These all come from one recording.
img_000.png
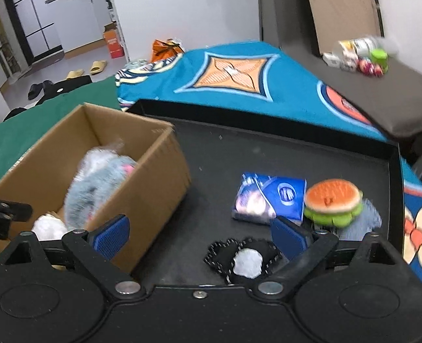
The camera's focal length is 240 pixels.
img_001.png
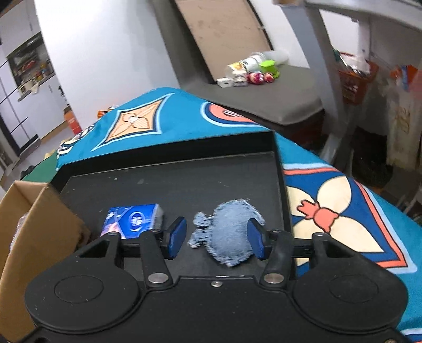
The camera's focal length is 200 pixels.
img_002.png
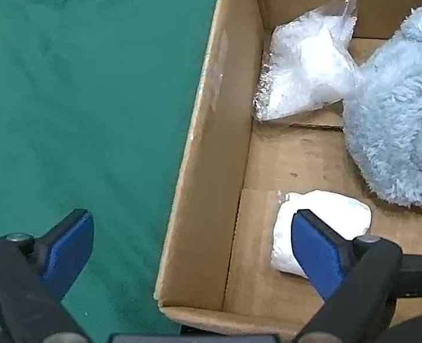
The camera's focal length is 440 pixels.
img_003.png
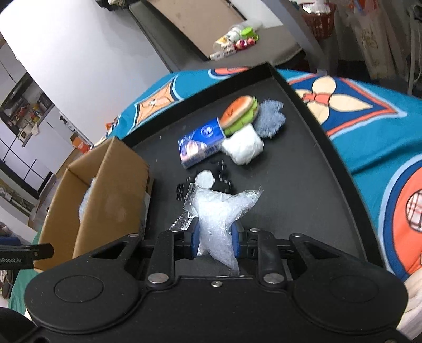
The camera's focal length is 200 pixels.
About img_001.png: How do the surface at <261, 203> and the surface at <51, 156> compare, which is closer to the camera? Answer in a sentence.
I'd say the surface at <261, 203>.
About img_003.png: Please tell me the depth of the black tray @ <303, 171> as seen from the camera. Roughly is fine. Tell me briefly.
About 19 centimeters.
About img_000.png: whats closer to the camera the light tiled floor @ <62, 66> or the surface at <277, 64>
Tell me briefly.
The surface at <277, 64>, I think.
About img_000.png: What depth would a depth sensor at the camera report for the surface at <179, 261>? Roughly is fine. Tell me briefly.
Depth: 22 centimeters.
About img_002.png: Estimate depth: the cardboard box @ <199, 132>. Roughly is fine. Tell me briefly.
16 centimeters.
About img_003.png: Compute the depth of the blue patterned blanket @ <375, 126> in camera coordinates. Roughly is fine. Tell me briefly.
Close to 17 centimeters.
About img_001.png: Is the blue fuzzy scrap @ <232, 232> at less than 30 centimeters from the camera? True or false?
true
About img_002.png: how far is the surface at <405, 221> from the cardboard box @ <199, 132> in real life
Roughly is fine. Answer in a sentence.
That's roughly 12 centimeters.
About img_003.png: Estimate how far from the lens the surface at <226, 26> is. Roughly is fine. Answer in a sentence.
It's roughly 65 centimeters from the lens.
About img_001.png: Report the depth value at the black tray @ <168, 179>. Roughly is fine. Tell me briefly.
Somewhere near 25 centimeters.
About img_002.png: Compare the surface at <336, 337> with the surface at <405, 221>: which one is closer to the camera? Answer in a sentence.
The surface at <336, 337> is in front.
